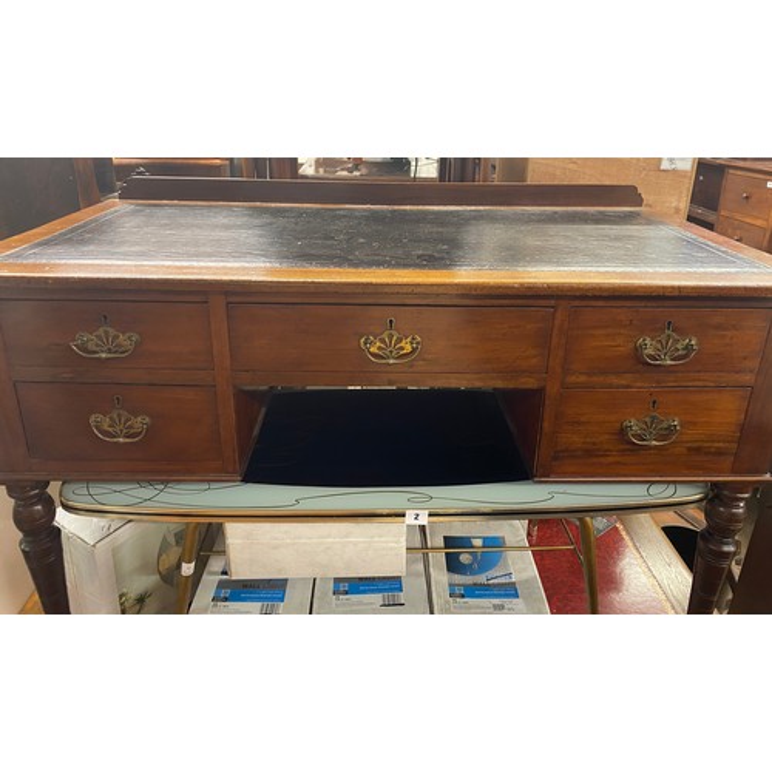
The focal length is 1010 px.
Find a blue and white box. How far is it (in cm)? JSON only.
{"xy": [484, 570], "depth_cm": 202.3}
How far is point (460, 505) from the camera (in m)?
1.587
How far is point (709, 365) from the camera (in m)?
1.536
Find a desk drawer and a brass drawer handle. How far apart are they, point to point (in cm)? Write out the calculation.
Desk drawer: at (389, 338), depth ≈ 151.1 cm
Brass drawer handle: at (105, 343), depth ≈ 150.5 cm
Offset in the image plane ≈ 42.5 cm
Depth offset = 151.1 − 150.5 = 0.6 cm
Straight-line distance = √(offset in the image plane² + depth offset²) = √(42.5² + 0.6²) = 42.5 cm
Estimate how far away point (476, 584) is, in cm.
198.3
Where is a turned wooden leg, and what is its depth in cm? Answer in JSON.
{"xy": [40, 544], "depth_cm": 168.0}
